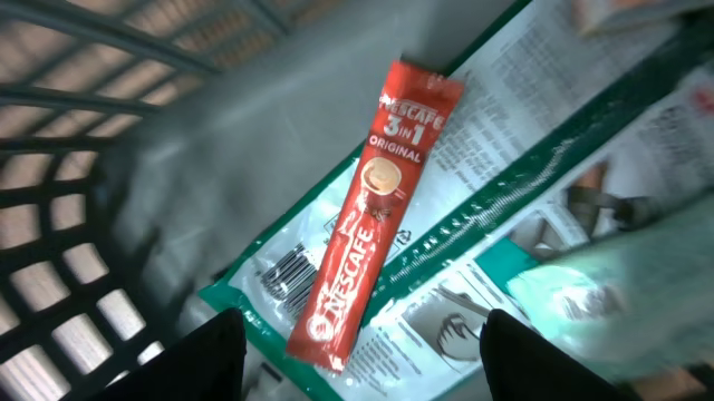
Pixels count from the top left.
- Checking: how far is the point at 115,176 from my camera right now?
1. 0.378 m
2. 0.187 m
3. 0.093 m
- 2. 0.187 m
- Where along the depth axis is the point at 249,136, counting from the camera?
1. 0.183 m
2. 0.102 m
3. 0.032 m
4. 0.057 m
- 1. 0.183 m
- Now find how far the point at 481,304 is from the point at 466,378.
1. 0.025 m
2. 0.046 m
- 2. 0.046 m
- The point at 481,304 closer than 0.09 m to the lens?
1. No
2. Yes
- 1. No
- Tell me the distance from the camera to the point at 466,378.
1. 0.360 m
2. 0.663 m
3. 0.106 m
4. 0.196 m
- 4. 0.196 m
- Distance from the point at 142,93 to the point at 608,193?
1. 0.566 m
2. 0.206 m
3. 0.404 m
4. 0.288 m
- 2. 0.206 m
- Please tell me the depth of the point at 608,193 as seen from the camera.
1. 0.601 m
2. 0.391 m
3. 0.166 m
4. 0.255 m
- 3. 0.166 m
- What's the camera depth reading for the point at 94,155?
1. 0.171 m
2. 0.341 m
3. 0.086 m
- 1. 0.171 m
